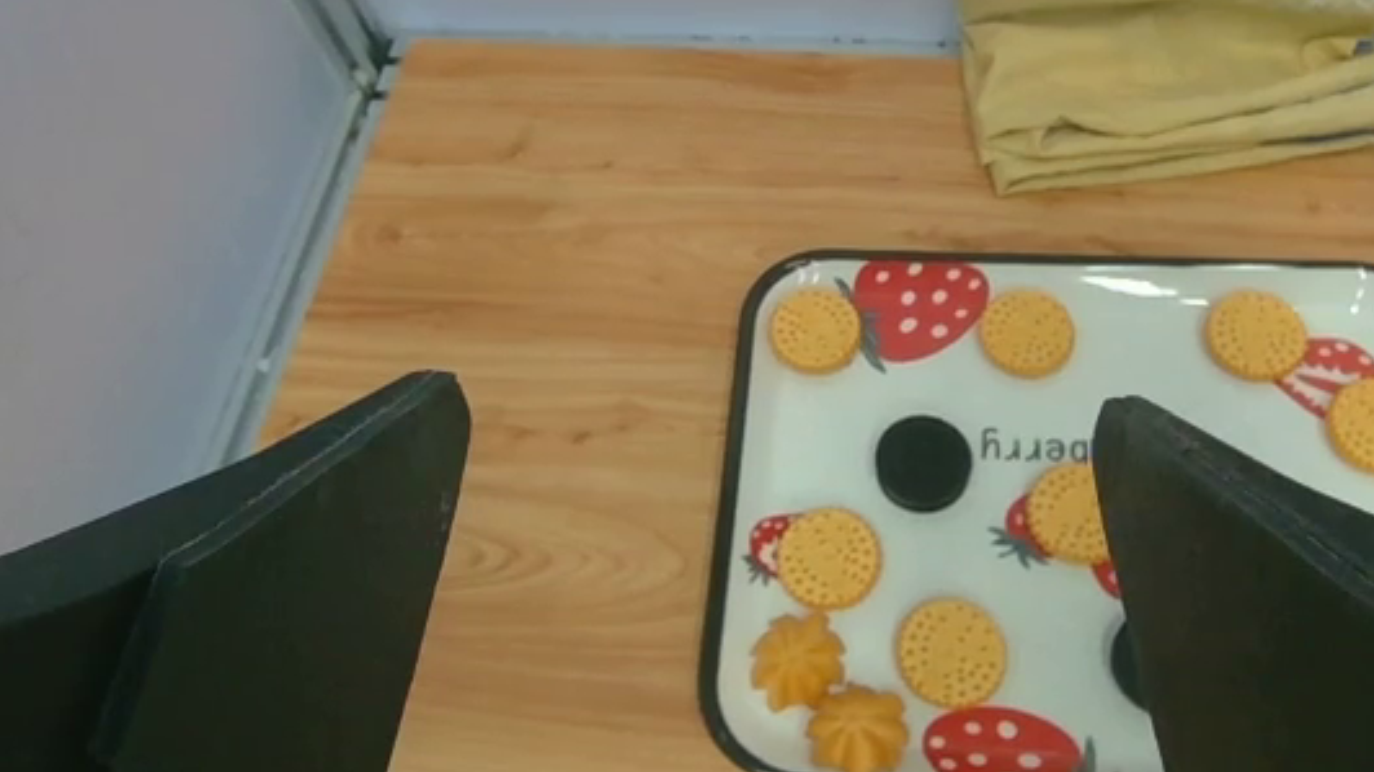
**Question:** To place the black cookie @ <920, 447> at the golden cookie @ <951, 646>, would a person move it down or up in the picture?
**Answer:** down

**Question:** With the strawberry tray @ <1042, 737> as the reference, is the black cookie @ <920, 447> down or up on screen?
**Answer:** up

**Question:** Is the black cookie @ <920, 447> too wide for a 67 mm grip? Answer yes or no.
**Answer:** no

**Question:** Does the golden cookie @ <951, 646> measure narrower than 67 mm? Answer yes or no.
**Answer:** yes

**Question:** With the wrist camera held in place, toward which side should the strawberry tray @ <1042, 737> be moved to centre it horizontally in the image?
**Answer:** left

